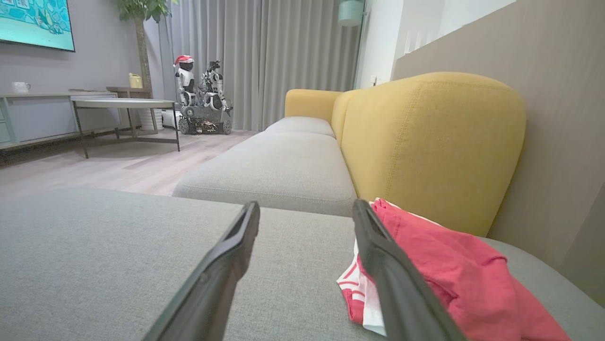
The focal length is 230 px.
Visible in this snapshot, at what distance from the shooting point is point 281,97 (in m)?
3.689

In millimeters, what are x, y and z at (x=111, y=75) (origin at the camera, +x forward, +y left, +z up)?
(2659, 2251, 1344)

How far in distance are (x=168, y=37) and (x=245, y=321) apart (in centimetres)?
440.0

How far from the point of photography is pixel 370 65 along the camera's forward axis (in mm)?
2470

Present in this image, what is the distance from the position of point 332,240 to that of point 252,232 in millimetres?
290

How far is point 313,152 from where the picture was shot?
102.6cm

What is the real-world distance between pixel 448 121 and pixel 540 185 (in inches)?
9.40

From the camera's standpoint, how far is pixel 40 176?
4.803 ft

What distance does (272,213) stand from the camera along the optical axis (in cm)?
45.5

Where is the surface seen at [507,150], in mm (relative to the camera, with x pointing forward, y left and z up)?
(501, -450, 86)

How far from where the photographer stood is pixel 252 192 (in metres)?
0.652

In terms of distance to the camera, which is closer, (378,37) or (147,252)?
(147,252)

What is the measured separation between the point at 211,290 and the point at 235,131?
3.941 meters

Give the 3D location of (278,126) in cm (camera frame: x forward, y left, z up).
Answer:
(192.8, 20.1, 52.1)

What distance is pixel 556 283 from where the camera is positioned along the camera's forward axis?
1.083 feet

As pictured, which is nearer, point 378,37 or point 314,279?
point 314,279

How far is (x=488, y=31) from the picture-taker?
2.264 ft

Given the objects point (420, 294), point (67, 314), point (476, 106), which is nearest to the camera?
point (420, 294)

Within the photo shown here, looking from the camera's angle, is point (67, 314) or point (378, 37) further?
point (378, 37)

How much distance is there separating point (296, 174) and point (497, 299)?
1.878ft

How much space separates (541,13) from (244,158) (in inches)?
34.72

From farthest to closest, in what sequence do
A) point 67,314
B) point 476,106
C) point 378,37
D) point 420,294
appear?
point 378,37 → point 476,106 → point 67,314 → point 420,294

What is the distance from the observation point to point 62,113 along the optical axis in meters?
1.923
